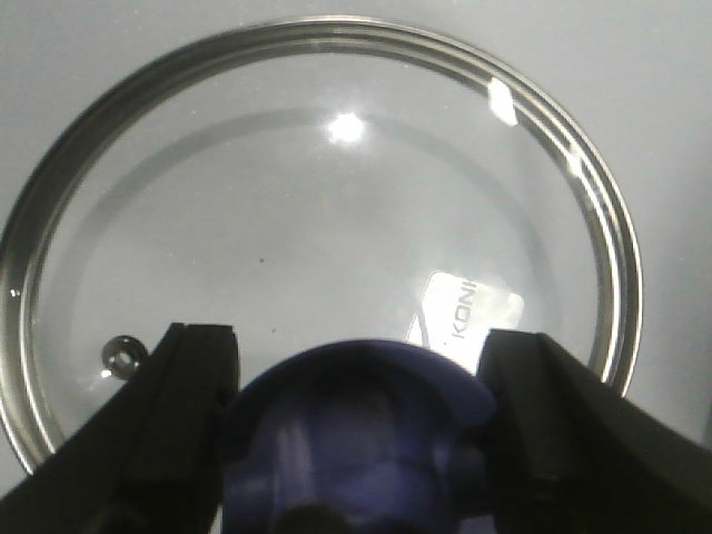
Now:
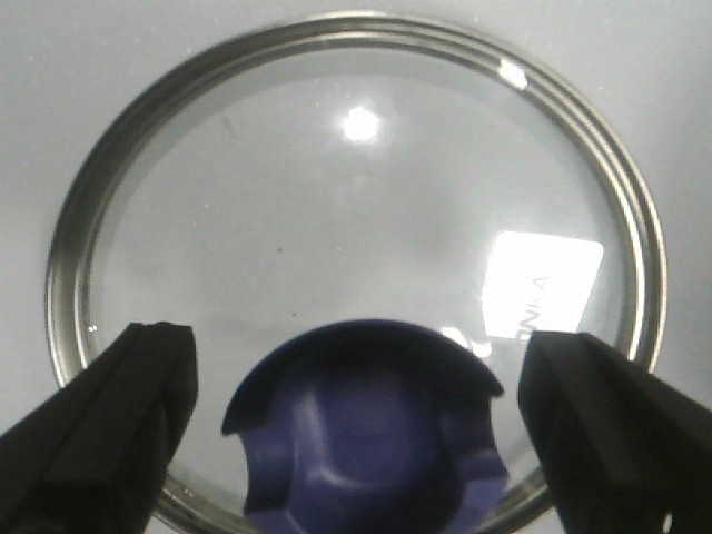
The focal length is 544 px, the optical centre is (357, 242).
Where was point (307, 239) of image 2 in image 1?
[386, 240]
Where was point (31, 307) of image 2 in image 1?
[116, 266]
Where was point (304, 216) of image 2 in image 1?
[388, 218]
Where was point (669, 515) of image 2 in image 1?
on the gripper
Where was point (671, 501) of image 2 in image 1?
on the gripper
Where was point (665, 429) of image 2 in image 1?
on the gripper
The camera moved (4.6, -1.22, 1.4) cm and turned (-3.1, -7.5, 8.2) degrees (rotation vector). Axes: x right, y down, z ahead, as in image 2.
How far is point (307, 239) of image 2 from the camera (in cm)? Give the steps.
Match in image 1: (386, 240)
Lens distortion: small
With the camera's turn undone = (386, 240) rotated by (3.1, 7.5, -8.2) degrees = (455, 201)
Parallax in x = 455 - 307 = 148 px
Pixels from centre = 455 - 357 = 98 px
Depth = (focal length * move right - pixels from centre * move ahead) / parallax = (544 * 4.6 - 98 * 1.4) / 148 = (2502.4 - 137.2) / 148 = 2365.2 / 148 = 16.0 cm
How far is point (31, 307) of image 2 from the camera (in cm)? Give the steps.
Match in image 1: (116, 266)
Lens distortion: small
With the camera's turn undone = (116, 266) rotated by (3.1, 7.5, -8.2) degrees = (201, 264)
Parallax in x = 201 - 31 = 170 px
Pixels from centre = 201 - 357 = -156 px
Depth = (focal length * move right - pixels from centre * move ahead) / parallax = (544 * 4.6 - (-156) * 1.4) / 170 = (2502.4 - (-218.4)) / 170 = 2720.8 / 170 = 16.0 cm
